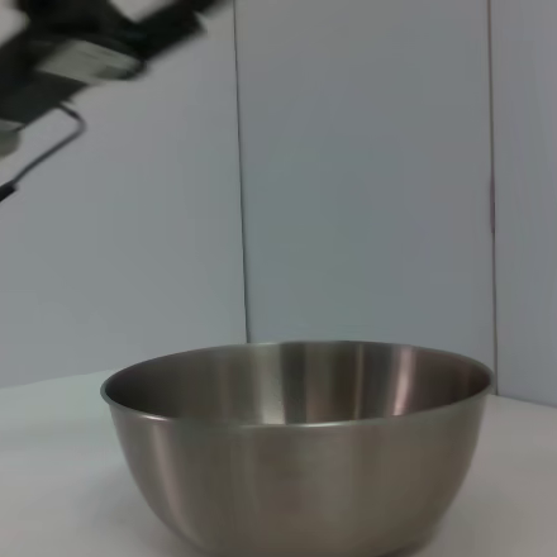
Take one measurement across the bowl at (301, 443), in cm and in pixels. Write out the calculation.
Physical size ~ 17.9 cm
Edges: (127, 460), (474, 451)
Size in the image = sqrt((474 - 127)**2 + (460 - 451)**2) = 347 px
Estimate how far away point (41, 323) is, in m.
0.91
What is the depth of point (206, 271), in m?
1.02
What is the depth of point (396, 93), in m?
0.80
